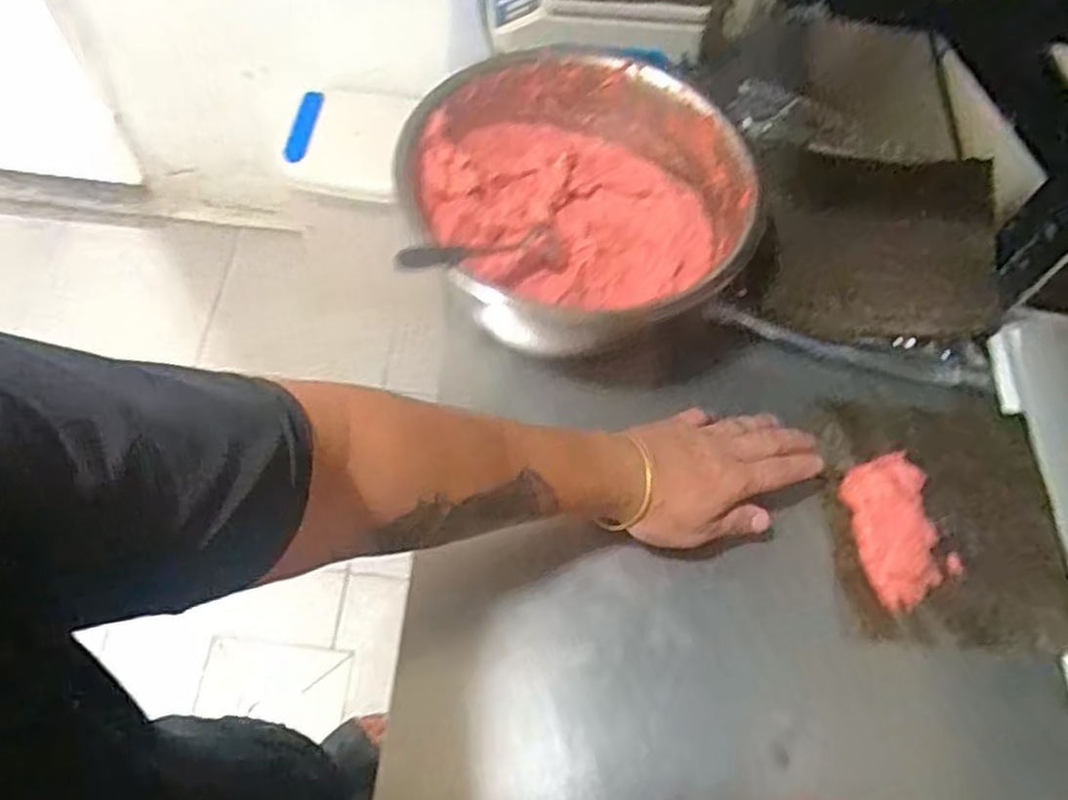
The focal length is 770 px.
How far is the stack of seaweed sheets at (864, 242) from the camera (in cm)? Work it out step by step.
Endpoints: (756, 281), (996, 281)
True size ≈ 21.7 cm
Apparent size = 996 - 756 = 240 px
Depth = focal length × true size / apparent size = 770 × 21.7 / 240 = 69.6 cm
